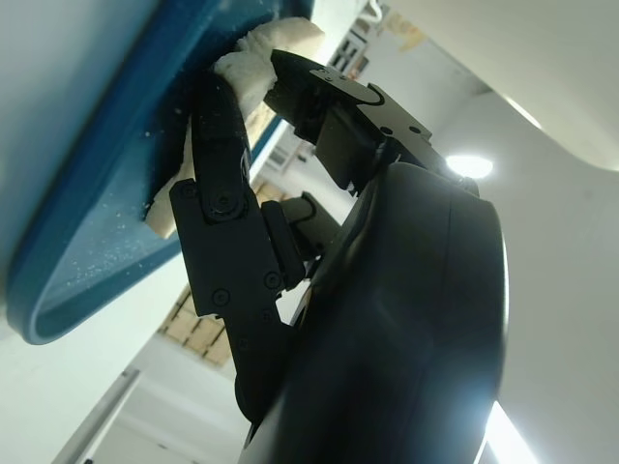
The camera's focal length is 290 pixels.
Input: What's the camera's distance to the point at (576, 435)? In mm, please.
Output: approximately 1604 millimeters
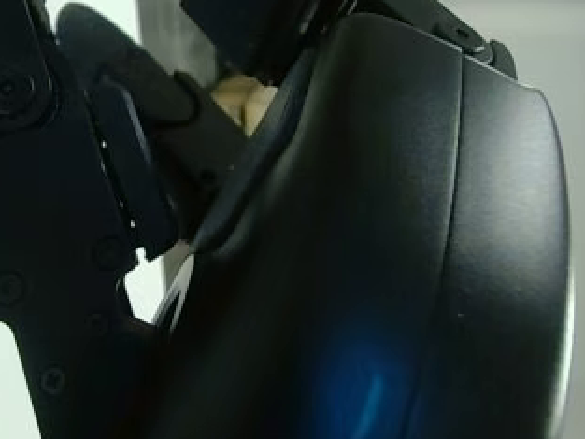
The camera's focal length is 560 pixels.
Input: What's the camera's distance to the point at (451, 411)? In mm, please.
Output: approximately 58 millimeters
